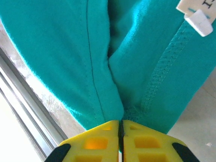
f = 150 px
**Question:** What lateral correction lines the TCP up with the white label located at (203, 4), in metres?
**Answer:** Right: 0.038 m

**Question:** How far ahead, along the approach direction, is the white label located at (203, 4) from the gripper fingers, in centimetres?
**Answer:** About 0.7 cm

